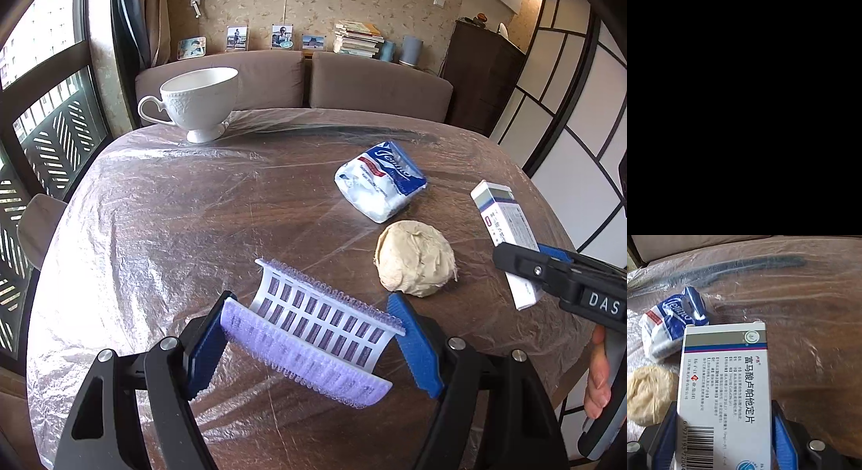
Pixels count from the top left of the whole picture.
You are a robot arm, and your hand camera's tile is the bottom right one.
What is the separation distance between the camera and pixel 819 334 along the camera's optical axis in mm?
181

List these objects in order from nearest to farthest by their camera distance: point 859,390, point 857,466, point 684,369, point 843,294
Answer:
point 857,466 < point 684,369 < point 859,390 < point 843,294

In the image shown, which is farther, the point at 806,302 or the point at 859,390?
the point at 806,302

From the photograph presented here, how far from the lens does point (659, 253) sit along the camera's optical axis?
4.210 feet

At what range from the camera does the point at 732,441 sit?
9.6 cm

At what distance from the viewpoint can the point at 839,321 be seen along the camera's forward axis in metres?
0.18

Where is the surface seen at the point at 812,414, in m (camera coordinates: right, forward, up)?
(0.050, 0.143, -0.045)

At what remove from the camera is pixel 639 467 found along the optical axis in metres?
0.06

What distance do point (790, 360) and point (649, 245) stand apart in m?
1.49

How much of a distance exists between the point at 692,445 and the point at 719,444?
0.046 ft

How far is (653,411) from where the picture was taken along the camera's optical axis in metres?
0.14

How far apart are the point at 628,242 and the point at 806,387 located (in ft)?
5.22

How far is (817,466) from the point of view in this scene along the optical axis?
6.7 centimetres

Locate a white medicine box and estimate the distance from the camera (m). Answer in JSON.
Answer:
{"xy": [725, 407], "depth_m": 0.103}

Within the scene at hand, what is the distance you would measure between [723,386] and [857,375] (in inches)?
4.44

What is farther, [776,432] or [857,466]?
[776,432]

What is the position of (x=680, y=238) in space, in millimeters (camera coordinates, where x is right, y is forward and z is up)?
(-410, 1188, 766)

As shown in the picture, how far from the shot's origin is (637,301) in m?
0.27
